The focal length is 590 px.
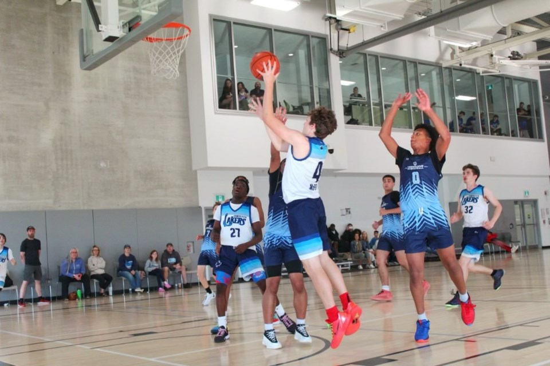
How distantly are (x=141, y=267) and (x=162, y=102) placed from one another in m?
4.88

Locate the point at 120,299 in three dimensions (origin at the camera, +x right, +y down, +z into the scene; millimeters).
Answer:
(-3700, 2794, 14172)

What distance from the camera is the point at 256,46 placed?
18.5 m

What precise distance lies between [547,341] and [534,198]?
24.4 metres

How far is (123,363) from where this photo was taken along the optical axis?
15.8ft

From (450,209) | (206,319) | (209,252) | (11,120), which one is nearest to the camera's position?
(206,319)

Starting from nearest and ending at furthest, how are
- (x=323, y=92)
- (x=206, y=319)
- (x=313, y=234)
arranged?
(x=313, y=234) → (x=206, y=319) → (x=323, y=92)

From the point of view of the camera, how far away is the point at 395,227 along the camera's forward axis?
29.0ft

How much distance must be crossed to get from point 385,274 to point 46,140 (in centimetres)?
1056

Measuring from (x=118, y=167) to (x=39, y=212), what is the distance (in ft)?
8.03

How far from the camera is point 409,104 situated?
22.4 m

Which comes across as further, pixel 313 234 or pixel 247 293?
pixel 247 293

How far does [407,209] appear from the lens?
524 centimetres

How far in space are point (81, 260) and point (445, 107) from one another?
49.1 ft

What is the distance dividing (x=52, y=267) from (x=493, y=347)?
44.1 feet

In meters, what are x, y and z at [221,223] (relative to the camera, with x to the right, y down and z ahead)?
(-0.55, 0.42, 6.11)

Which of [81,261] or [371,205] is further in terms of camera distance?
[371,205]

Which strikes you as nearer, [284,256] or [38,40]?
[284,256]

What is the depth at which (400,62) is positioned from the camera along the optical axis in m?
22.3

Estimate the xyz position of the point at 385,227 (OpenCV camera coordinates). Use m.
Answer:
(1.68, 0.67, 8.98)

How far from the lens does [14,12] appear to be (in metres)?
15.7

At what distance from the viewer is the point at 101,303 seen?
42.9 feet

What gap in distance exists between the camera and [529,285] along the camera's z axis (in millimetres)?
9320
